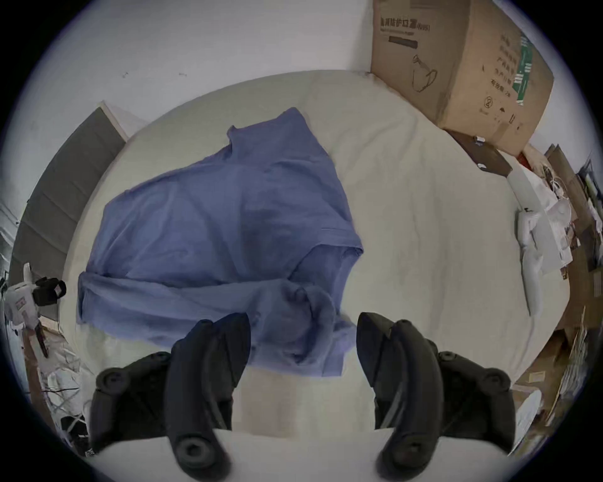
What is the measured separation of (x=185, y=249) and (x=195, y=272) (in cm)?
4.1

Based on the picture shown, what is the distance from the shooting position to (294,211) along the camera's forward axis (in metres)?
0.23

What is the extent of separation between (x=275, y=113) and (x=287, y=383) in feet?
1.67

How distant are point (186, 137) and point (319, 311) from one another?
0.55m

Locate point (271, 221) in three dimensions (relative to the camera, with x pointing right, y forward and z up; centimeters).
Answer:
(-3.9, 22.4, 2.5)

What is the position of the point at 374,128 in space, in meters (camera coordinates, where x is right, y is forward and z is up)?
(0.152, 0.302, 0.235)

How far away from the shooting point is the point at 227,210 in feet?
0.79

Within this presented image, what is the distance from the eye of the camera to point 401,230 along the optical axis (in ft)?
0.67

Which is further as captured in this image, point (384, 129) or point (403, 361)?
point (384, 129)

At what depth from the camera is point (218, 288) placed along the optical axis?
0.665 feet

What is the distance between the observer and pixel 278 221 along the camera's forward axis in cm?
22.4

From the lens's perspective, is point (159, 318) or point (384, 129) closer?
point (159, 318)

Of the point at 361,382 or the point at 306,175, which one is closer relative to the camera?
the point at 361,382

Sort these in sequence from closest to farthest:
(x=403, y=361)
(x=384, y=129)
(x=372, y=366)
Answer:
(x=403, y=361) < (x=372, y=366) < (x=384, y=129)

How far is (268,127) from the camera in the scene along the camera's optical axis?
329 mm

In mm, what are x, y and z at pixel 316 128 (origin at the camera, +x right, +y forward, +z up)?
(29, 311, 227)

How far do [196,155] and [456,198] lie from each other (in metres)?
0.52

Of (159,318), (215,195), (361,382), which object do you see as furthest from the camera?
(215,195)

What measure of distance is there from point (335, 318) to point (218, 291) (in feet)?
0.46

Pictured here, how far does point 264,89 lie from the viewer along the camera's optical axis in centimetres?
47.3

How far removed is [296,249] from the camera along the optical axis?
0.20m

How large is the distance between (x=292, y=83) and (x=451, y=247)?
2.251 feet

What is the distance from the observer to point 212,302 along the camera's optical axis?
193mm
